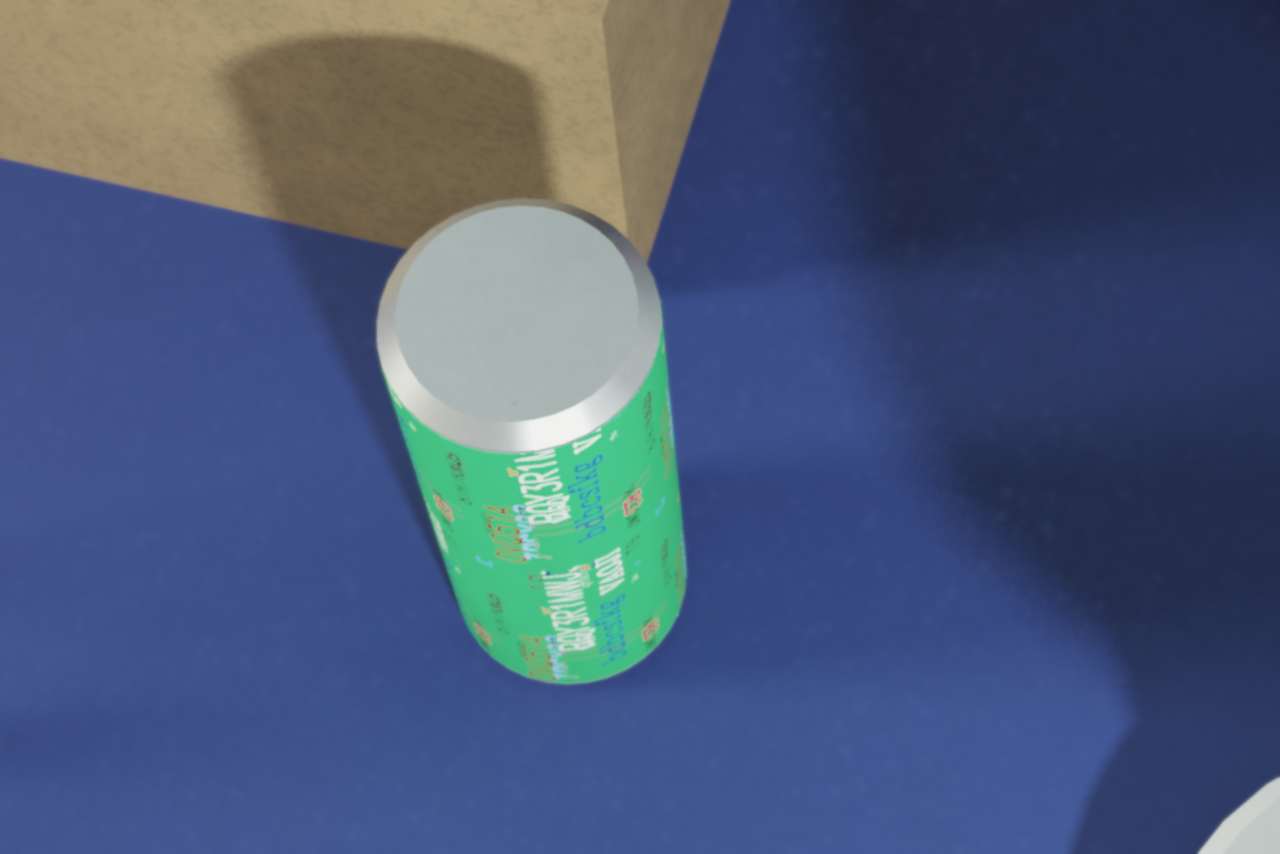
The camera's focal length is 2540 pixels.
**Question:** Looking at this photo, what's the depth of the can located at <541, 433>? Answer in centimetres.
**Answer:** 45.8 cm from the camera.

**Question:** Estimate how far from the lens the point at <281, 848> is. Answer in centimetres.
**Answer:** Roughly 56.4 cm from the viewpoint.

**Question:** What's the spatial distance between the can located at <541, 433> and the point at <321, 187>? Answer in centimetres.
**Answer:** Straight line: 17.4 cm.

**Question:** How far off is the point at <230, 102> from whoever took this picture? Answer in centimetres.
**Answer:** Looks like 58.5 cm.

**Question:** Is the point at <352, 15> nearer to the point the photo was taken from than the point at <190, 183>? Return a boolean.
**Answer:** True

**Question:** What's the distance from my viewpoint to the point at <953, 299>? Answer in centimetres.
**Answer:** About 61.4 cm from the camera.

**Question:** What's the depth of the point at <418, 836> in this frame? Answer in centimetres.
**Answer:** Estimated at 56.4 cm.

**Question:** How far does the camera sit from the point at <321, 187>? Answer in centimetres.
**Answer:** 61.1 cm, roughly.

